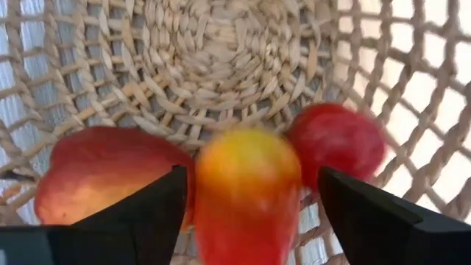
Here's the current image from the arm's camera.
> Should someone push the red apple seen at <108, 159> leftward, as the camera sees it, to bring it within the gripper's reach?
no
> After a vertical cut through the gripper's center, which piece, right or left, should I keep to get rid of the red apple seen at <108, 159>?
right
